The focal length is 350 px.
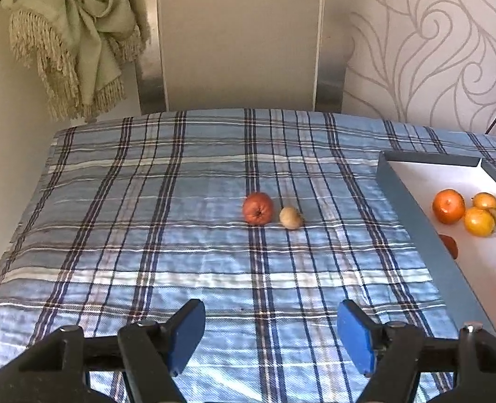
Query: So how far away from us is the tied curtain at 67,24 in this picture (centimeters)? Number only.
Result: 41.1
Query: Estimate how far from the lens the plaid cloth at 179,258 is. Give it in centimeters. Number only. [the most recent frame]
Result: 32.9
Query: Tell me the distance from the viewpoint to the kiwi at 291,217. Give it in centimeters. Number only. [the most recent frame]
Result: 35.4
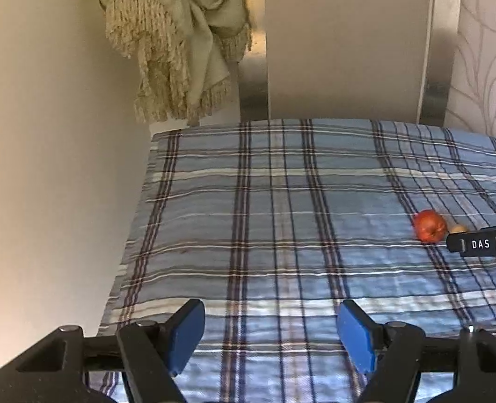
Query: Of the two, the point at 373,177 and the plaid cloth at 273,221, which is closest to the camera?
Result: plaid cloth at 273,221
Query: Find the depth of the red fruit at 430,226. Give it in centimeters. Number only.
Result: 31.2
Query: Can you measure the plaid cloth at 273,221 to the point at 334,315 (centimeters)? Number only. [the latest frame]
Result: 13.2
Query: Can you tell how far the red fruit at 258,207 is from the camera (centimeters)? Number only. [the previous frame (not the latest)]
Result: 35.7
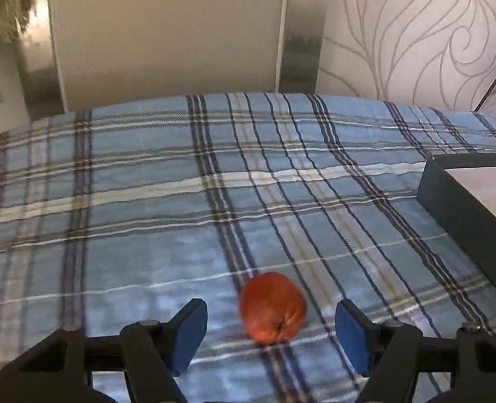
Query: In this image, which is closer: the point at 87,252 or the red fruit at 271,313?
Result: red fruit at 271,313
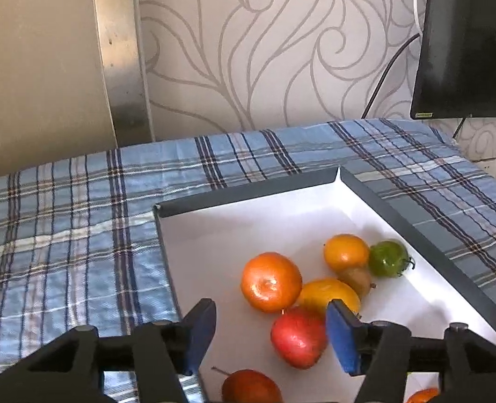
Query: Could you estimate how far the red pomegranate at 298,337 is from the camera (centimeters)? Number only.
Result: 17.1
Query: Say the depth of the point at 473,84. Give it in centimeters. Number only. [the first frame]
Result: 63.9
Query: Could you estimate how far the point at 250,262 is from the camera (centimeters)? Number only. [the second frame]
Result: 31.7
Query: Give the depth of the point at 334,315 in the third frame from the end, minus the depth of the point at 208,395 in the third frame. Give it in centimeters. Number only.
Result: 11.6
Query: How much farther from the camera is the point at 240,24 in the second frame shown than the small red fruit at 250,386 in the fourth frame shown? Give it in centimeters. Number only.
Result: 33.8
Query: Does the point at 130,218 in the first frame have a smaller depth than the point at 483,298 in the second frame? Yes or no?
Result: No
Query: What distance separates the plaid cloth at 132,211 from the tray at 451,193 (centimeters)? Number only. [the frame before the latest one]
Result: 23.5
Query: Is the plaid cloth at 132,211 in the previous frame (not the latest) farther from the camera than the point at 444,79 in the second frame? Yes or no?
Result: No
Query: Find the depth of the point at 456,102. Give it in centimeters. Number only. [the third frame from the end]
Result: 61.7
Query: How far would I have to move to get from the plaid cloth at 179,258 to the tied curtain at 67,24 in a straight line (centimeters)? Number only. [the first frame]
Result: 37.8
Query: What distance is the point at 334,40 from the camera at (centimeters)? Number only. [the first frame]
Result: 56.6
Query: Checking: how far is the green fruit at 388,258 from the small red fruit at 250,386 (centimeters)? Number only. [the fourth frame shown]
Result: 13.9
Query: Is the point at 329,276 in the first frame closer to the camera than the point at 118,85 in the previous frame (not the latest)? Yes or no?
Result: Yes
